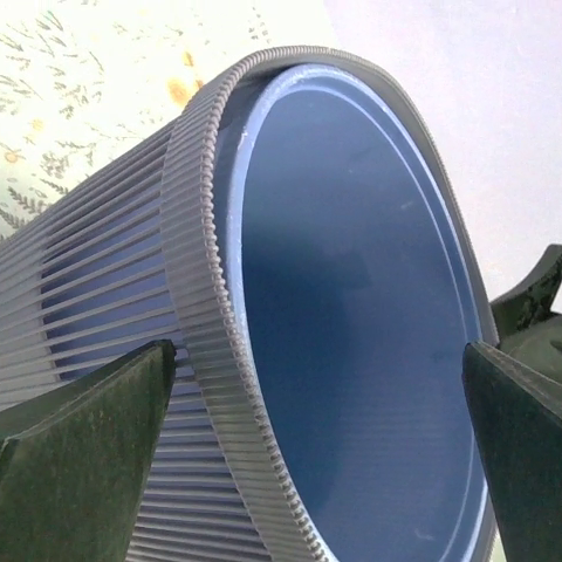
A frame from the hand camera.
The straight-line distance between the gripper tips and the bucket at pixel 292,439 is 0.23 metres.
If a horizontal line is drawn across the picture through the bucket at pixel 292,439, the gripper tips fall above it.
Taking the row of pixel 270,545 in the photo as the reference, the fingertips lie above it.
